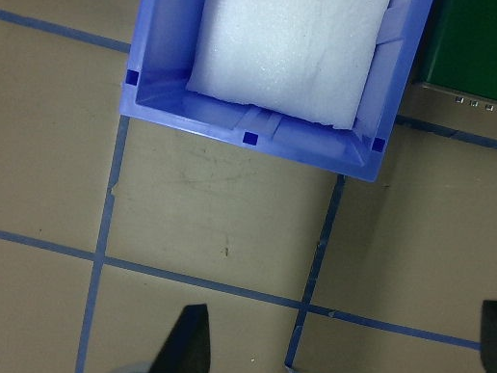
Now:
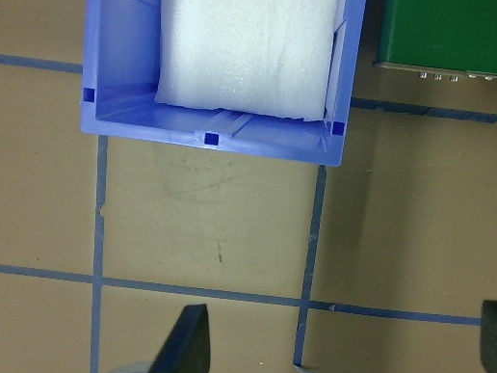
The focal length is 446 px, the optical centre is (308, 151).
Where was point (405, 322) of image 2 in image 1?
[400, 336]
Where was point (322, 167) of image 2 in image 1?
[342, 176]
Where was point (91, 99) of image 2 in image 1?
[134, 82]
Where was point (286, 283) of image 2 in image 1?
[289, 285]
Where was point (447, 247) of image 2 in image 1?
[452, 268]
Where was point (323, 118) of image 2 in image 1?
[352, 127]
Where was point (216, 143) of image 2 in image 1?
[254, 143]
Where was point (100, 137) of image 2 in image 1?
[124, 117]
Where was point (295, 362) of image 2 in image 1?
[286, 363]
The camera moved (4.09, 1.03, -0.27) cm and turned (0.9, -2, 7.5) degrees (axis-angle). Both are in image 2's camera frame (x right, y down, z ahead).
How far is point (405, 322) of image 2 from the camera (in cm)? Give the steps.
Same point in image 1: (400, 336)
Lens distortion: small
Without the rotation = (400, 336) rotated by (-0.9, 2, -7.5) degrees = (441, 331)
Parallax in x = 441 - 405 = 36 px
Pixels from centre = 441 - 308 = 133 px
Depth = (focal length * move right - pixels from centre * move ahead) / parallax = (446 * 4.09 - 133 * (-0.27)) / 36 = (1824.14 - (-35.91)) / 36 = 1860.05 / 36 = 51.7 cm
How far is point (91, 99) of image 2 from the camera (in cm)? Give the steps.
Same point in image 1: (134, 82)
Lens distortion: small
Without the rotation = (134, 82) rotated by (-0.9, 2, -7.5) degrees = (145, 112)
Parallax in x = 145 - 91 = 54 px
Pixels from centre = 145 - 308 = -163 px
Depth = (focal length * move right - pixels from centre * move ahead) / parallax = (446 * 4.09 - (-163) * (-0.27)) / 54 = (1824.14 - 44.01) / 54 = 1780.13 / 54 = 33.0 cm
